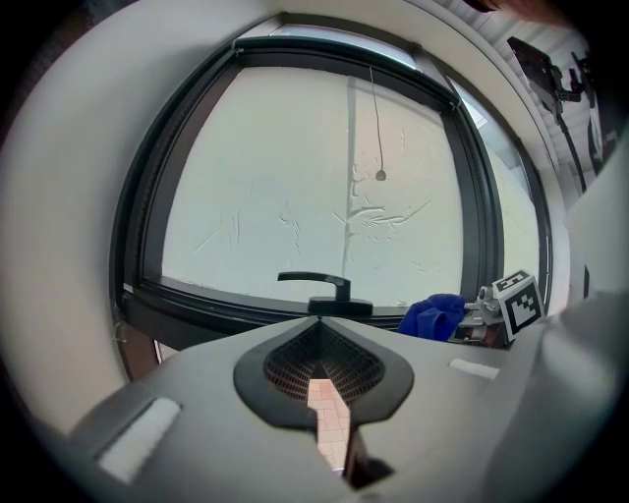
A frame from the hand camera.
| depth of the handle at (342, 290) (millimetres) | 243 |
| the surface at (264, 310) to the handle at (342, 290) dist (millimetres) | 132 |
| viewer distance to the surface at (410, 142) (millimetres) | 342 |
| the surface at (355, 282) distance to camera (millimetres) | 297 |
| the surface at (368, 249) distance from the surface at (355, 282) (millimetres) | 76 |
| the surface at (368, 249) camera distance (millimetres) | 305 |
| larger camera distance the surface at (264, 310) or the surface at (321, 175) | surface at (321, 175) |
